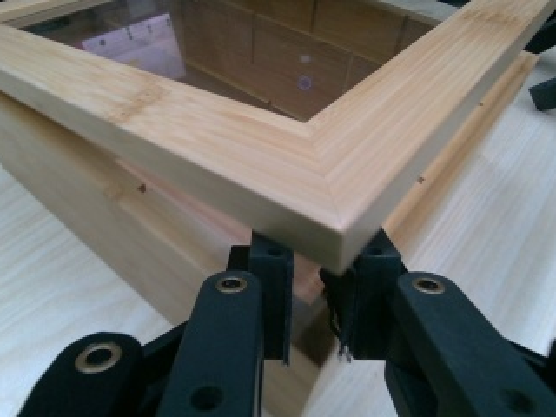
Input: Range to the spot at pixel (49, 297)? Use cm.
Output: Approx. 17.8 cm.
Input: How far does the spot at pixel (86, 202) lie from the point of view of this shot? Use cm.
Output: Approx. 14.5 cm.
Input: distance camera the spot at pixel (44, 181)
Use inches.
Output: Approx. 7.0 in.
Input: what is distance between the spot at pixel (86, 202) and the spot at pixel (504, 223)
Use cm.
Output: Approx. 22.9 cm.
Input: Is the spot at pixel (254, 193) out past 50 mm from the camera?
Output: Yes.
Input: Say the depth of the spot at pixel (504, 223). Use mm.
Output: Approx. 229 mm.
